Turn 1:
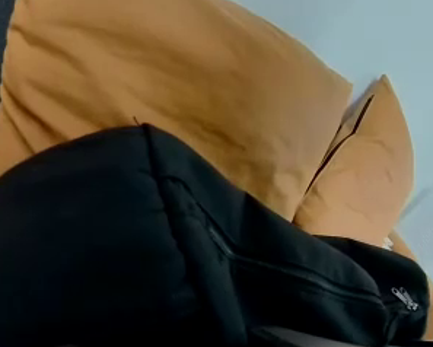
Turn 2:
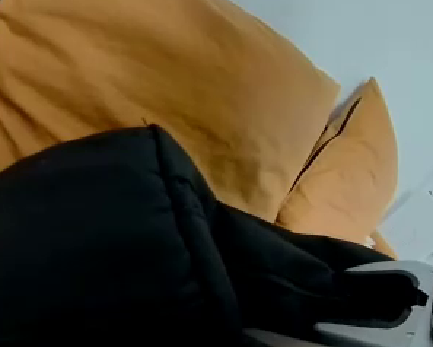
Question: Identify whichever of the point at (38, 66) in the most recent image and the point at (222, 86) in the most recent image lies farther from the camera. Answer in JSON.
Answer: {"answer": "point at (222, 86) in the most recent image"}

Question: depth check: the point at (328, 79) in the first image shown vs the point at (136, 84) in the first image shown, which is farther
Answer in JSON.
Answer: {"answer": "point at (328, 79) in the first image shown"}

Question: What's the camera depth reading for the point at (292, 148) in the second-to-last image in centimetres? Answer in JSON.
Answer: {"answer_cm": 30.7}

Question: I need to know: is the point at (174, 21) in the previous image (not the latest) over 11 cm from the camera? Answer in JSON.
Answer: {"answer": true}

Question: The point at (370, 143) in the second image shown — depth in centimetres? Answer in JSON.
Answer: {"answer_cm": 50.0}

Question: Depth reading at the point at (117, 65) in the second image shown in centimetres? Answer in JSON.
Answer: {"answer_cm": 19.6}

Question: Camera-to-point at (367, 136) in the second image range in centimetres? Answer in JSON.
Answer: {"answer_cm": 49.9}

